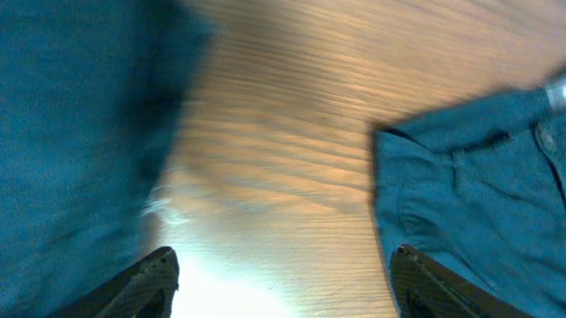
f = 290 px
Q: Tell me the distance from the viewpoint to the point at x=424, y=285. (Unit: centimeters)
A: I'd say 7.5 centimeters.
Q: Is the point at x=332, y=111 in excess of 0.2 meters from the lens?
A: yes
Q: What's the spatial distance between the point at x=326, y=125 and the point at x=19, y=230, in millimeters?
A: The distance is about 199 millimeters.
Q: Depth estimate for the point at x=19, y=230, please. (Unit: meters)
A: About 0.116 meters from the camera.
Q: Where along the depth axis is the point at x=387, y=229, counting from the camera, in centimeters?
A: 25.1 centimeters.
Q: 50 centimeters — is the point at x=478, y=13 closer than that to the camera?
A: yes
